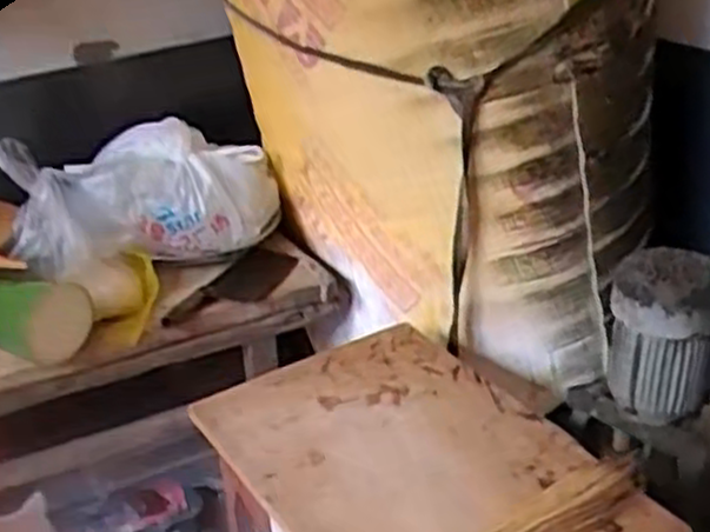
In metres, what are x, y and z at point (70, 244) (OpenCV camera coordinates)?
(-0.436, -0.033, 1.413)

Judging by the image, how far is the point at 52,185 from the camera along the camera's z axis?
1389 mm

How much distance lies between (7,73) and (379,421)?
2.186ft

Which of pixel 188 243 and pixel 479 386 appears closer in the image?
pixel 479 386

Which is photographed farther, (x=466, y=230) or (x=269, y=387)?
(x=466, y=230)

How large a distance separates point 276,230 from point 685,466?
0.785 meters

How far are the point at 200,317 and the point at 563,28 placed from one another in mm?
680

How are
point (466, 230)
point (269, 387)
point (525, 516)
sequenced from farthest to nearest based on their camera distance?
point (466, 230) → point (269, 387) → point (525, 516)

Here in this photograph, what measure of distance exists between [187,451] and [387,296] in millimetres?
454

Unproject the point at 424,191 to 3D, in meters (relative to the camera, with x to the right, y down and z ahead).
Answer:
(0.111, -0.120, 1.502)

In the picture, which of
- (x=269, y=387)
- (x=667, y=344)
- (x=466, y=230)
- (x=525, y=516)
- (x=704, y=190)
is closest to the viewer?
(x=525, y=516)

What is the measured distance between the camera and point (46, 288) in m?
1.303

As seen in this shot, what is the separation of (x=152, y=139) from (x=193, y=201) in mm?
126

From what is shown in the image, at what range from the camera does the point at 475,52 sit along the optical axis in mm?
1303

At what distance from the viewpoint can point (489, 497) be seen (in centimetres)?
112.8

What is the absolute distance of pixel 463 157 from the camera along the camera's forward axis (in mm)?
1435

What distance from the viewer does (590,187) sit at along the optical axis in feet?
4.772

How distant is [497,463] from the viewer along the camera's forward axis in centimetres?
117.3

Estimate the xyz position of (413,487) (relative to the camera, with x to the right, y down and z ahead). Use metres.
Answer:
(0.073, 0.275, 1.157)

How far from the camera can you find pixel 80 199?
145.6cm

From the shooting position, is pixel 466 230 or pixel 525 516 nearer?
pixel 525 516

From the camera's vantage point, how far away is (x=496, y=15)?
128.2 centimetres

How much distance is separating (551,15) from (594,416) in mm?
568
